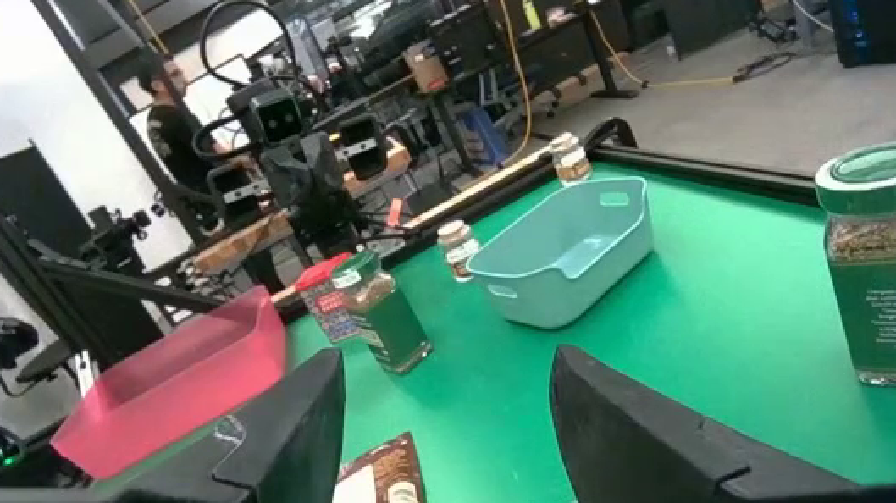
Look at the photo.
(1) to point at the green-lidded jar at x=886, y=183 how must the gripper move in left right and up down
Measure in centimetres. Return JSON. Use signs: + is left and down.
Solution: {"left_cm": -18.0, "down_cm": -1.6}
(2) How far does the arm still need to advance before the fingertips are even with the green-lidded jar at x=886, y=183 in centimetres? Return JSON.
Solution: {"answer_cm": 12.1}
